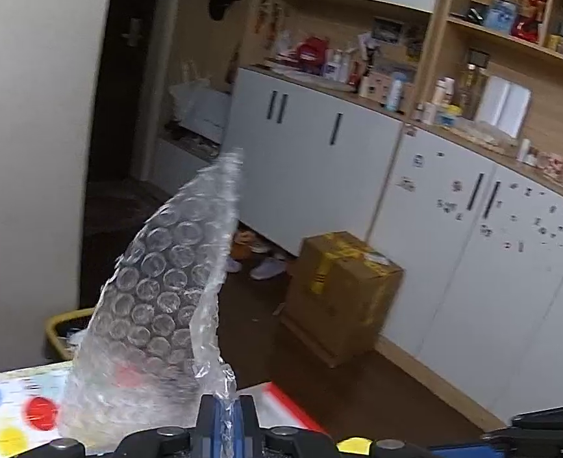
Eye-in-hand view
Tell me the distance from the viewpoint to the point at (x=54, y=56). In cm, please.
104
Depth check: which is nearer the camera, the point at (x=167, y=29) or the point at (x=478, y=282)?
point at (x=478, y=282)
What depth would a depth sensor at the camera report for the point at (x=40, y=349)? In cm, please.
135
Less than 10 centimetres from the camera: is that where the point at (x=510, y=438) is? Yes or no?
no
